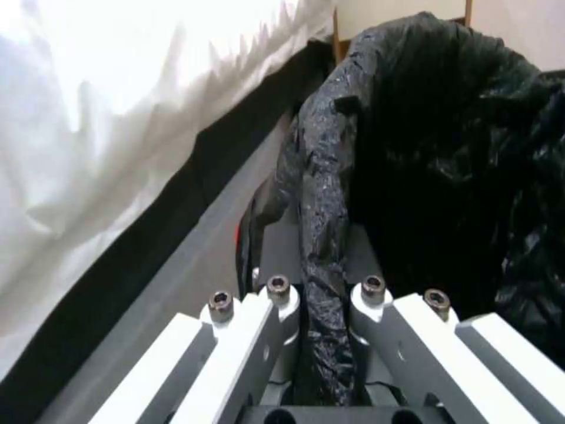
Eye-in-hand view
Which is at a greater distance from the camera, point column 226, row 307 or point column 511, row 234?
Point column 511, row 234.
depth of point column 459, row 80
About 15.9 cm.
Please tell me the depth of point column 139, row 38 as seen from the camera.
About 31.0 cm.
is point column 178, row 119 behind point column 534, row 181 depth-wise
Yes.
Length of the straight line joining point column 226, row 307 and point column 178, row 119?
About 31.8 cm.
Looking at this photo, what's the depth of point column 427, row 160?
About 18.6 cm.
Judging from the image, how far is point column 427, row 160 from point column 511, row 234?
About 7.1 cm.
Distance, point column 139, row 38 to point column 534, row 181?
About 36.1 cm.
